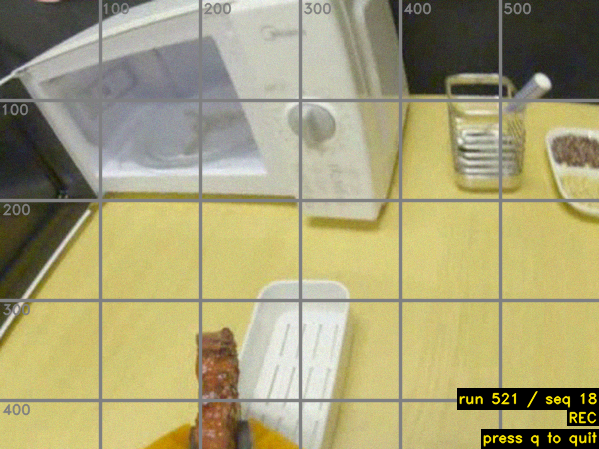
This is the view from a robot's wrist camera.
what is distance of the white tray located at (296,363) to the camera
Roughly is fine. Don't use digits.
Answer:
Twelve inches
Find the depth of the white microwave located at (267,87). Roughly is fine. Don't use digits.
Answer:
Thirteen inches
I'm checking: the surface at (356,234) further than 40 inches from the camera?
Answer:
No
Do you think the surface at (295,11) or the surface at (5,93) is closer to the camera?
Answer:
The surface at (295,11)
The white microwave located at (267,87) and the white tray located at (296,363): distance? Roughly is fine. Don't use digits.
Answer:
Ten inches
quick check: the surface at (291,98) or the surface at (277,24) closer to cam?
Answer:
The surface at (277,24)
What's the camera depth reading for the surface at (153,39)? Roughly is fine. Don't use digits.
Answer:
Fourteen inches
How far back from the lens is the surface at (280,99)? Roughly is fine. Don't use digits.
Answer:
Thirteen inches
